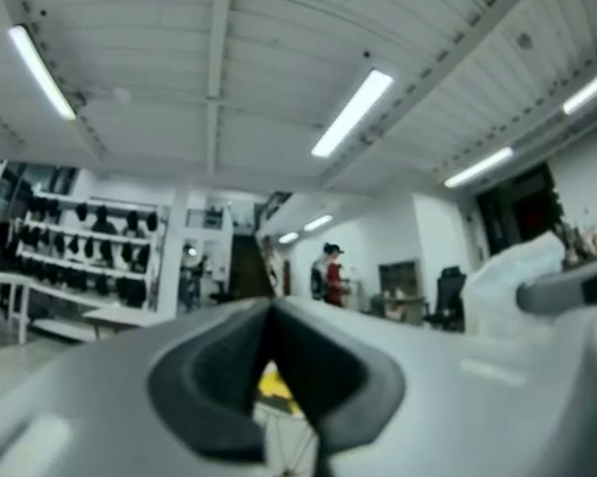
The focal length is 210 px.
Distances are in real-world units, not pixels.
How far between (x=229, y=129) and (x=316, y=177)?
198.3 centimetres

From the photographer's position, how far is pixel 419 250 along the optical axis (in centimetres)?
342.9

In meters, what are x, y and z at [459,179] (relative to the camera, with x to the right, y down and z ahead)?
(2.891, -0.915, 3.351)

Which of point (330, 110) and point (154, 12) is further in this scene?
point (330, 110)

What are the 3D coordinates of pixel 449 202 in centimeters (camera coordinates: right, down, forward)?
(309.3, -61.6, 399.4)

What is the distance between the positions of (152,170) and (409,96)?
372.7 centimetres

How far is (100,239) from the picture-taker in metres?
2.000

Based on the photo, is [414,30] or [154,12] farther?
[414,30]

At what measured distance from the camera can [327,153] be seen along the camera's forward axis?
2.330 meters

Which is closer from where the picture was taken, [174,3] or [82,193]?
[174,3]

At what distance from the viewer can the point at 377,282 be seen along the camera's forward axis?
420.2 cm

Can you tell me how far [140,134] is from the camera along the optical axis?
7.384 ft

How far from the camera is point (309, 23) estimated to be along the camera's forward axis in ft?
3.855

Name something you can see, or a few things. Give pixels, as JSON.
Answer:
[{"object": "yellow box", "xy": [277, 387]}]

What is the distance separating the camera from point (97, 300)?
193.5 cm

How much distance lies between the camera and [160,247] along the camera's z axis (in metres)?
2.758

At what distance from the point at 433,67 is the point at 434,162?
7.264ft

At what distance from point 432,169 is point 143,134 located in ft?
16.294
